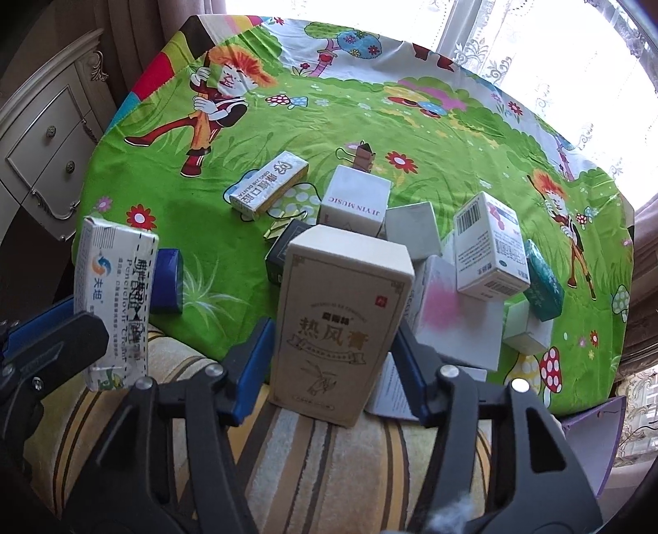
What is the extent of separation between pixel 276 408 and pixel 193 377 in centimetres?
7.2

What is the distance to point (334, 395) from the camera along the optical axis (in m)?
0.114

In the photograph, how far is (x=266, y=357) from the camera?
9.9 centimetres

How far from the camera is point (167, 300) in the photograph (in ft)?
0.503

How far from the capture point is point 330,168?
256 millimetres

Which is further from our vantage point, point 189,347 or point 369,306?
point 189,347

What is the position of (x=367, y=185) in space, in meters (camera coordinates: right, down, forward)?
(0.023, -0.047, 0.164)

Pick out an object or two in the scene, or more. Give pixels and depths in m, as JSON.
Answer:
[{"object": "bright green cartoon-print tablecloth", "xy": [288, 136], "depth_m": 0.272}]

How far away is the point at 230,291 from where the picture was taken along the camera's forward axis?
0.184 m

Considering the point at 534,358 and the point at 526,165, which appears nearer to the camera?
the point at 534,358

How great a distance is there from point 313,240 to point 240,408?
7.0 centimetres

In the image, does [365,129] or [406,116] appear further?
[406,116]

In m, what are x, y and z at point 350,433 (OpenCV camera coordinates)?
(0.010, 0.101, 0.117)

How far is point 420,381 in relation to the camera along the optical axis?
7.4 cm

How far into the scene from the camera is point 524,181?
12.64 inches

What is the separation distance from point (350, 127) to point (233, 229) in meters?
0.201

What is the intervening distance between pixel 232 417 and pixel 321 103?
0.374 meters
